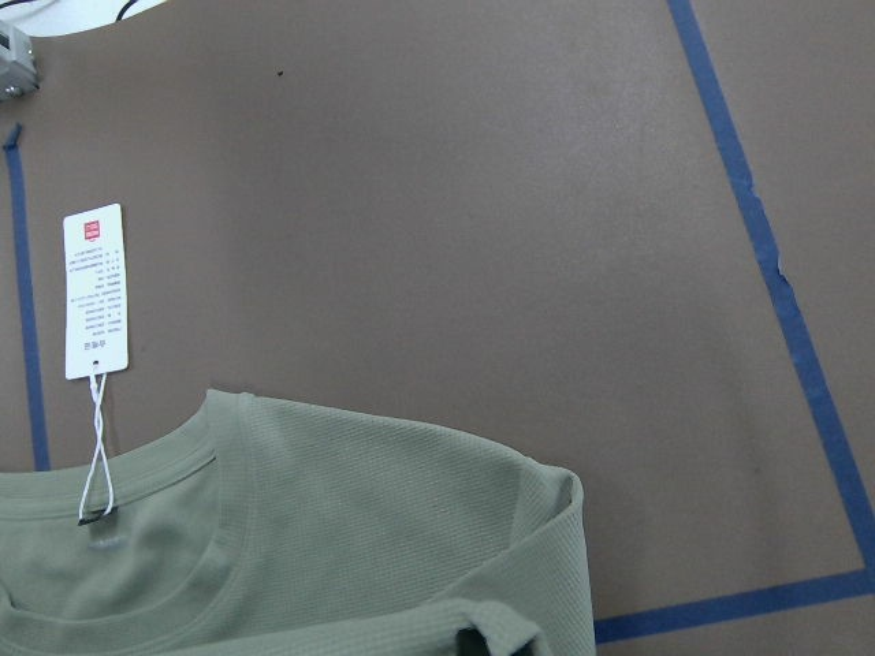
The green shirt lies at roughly 31.6 centimeters from the camera.
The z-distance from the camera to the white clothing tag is 36.2 centimeters.
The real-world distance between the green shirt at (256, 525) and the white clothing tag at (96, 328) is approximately 15.1 centimeters.
